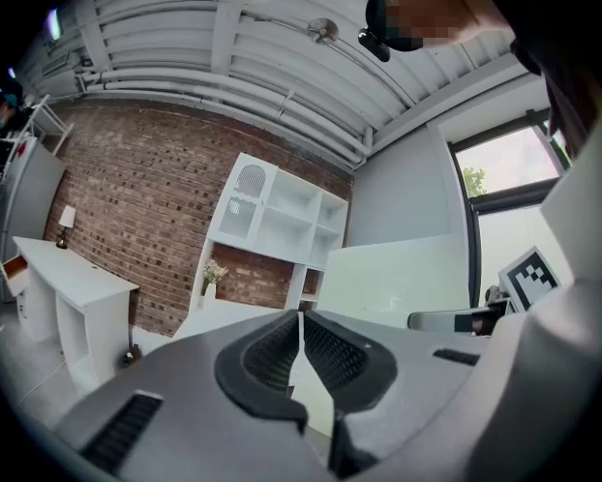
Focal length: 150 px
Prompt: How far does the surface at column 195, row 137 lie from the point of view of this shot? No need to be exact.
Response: 42 in

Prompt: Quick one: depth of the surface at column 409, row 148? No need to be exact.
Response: 47 in

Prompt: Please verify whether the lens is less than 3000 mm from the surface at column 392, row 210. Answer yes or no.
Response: Yes

